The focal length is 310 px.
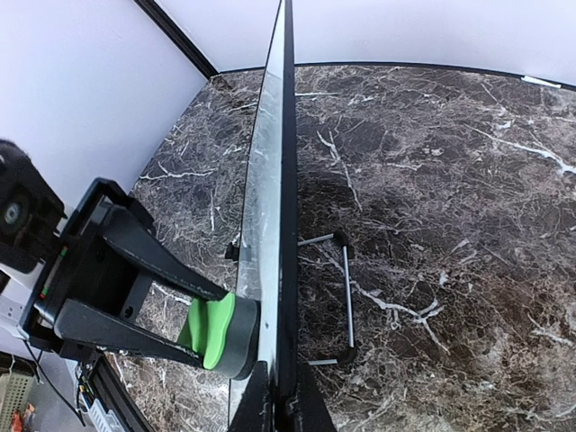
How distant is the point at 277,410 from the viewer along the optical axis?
7.2 cm

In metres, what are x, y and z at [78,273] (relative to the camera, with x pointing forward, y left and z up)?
(0.124, 0.097, -0.027)

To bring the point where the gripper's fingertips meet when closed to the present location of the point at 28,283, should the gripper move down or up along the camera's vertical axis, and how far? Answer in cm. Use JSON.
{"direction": "up", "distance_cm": 1.9}

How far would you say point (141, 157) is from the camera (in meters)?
0.755

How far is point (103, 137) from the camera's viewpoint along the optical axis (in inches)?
26.08

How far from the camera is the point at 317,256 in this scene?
0.372m

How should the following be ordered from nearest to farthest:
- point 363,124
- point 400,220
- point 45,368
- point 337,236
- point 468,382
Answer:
point 468,382 < point 400,220 < point 337,236 < point 363,124 < point 45,368

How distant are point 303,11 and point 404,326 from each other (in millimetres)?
539

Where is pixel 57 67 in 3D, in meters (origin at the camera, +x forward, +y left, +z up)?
(0.526, 0.517, 0.344)

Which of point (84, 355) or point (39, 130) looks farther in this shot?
point (39, 130)

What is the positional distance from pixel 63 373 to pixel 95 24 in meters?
0.835

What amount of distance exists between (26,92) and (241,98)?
50.9cm

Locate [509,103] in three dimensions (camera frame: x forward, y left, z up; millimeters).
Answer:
(322, -315, 156)

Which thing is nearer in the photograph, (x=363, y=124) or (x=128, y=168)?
(x=363, y=124)

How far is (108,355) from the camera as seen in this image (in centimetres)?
48.1

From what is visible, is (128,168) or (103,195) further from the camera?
(128,168)

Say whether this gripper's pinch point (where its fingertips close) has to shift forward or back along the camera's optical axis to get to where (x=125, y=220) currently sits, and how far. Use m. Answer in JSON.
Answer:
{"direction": "forward", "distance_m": 0.043}

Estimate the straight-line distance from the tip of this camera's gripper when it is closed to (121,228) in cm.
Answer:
9.8

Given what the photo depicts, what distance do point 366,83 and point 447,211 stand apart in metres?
0.273

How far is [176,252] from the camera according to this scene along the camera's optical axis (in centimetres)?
50.9

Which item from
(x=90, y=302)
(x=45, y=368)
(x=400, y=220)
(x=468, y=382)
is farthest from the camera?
(x=45, y=368)

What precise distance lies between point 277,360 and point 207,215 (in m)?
0.450

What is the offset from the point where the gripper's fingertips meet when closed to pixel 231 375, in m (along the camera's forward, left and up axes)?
(0.026, 0.021, -0.017)

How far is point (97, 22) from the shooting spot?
21.96 inches

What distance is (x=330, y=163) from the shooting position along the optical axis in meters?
0.431

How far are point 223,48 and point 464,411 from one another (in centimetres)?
85.3

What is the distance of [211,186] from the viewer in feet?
1.785
